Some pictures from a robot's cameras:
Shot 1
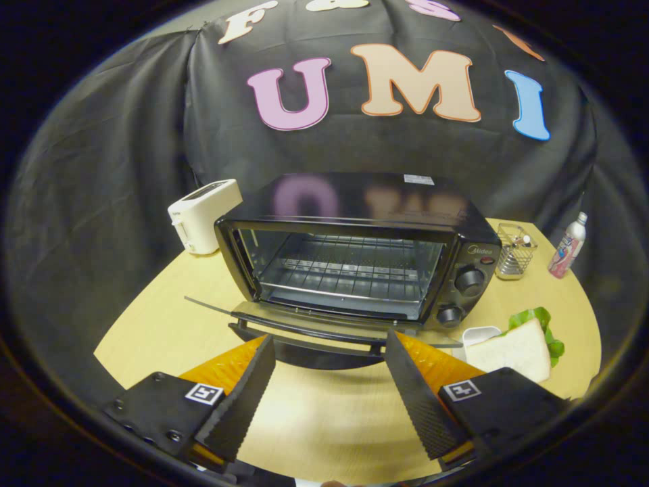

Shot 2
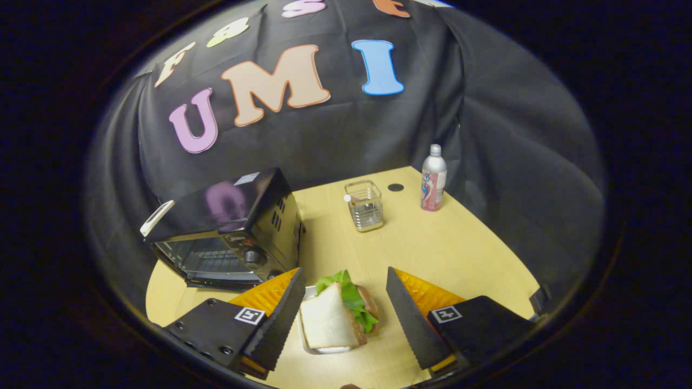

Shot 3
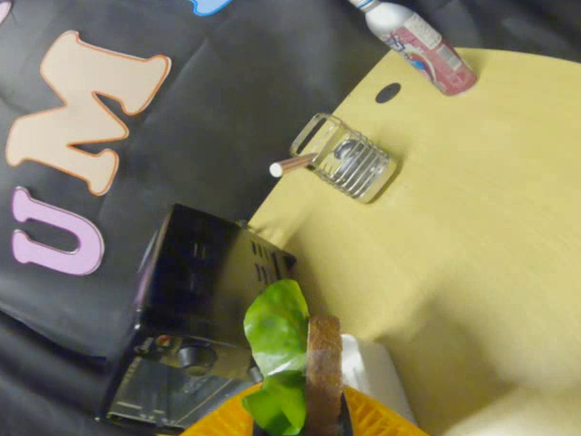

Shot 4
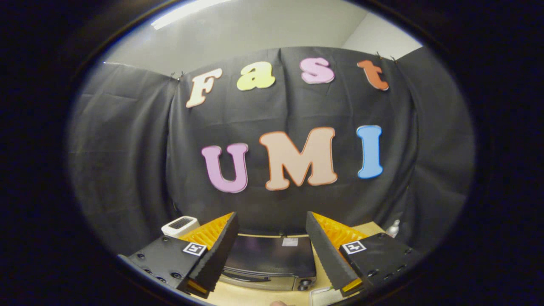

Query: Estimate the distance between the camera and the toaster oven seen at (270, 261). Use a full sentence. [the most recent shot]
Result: The toaster oven seen at (270, 261) appears at a camera distance of 29.1 centimetres.
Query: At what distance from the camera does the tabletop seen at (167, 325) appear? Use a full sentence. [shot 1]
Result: The camera's distance to the tabletop seen at (167, 325) comes out to 32.8 centimetres.
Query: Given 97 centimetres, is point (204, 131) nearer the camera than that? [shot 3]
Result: yep
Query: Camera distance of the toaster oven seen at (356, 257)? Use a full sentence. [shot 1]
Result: The toaster oven seen at (356, 257) appears at a camera distance of 40.1 centimetres.
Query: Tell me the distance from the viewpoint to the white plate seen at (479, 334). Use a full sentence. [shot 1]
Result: Seen from the camera, the white plate seen at (479, 334) lies at a depth of 24.4 centimetres.
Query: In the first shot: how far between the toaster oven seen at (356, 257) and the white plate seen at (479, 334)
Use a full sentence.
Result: From the toaster oven seen at (356, 257) to the white plate seen at (479, 334) it is 26.4 centimetres.
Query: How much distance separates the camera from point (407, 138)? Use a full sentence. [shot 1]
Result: The distance between the lens and point (407, 138) is 55.9 centimetres.
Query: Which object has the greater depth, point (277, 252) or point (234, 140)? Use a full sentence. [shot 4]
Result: Measured from the camera, the farther of point (277, 252) and point (234, 140) is point (234, 140).
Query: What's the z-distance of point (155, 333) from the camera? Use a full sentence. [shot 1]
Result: The z-distance from the camera to point (155, 333) is 30.8 centimetres.
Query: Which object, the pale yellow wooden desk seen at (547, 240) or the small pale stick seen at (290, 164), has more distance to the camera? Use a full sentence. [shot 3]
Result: Between the small pale stick seen at (290, 164) and the pale yellow wooden desk seen at (547, 240), the one that lies farther from the camera is the small pale stick.
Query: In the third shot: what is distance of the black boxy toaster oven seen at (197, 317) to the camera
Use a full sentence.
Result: The camera's distance to the black boxy toaster oven seen at (197, 317) comes out to 23.0 centimetres.
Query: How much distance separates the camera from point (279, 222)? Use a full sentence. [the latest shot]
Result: The picture puts point (279, 222) at a depth of 70.0 centimetres.
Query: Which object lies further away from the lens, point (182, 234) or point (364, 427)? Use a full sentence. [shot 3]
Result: Between point (182, 234) and point (364, 427), the one lying at greater depth is point (182, 234).
